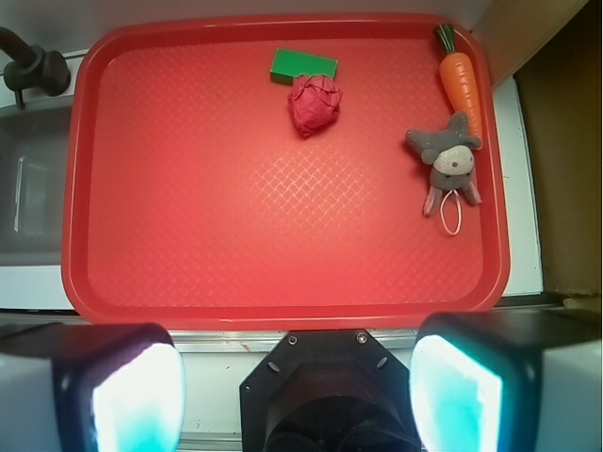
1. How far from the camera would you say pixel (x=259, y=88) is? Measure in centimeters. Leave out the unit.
31
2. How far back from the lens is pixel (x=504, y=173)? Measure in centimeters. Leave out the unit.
30
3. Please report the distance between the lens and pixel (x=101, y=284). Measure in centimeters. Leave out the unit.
29
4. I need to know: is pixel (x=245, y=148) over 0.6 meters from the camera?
nope
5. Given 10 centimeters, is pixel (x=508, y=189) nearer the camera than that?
nope
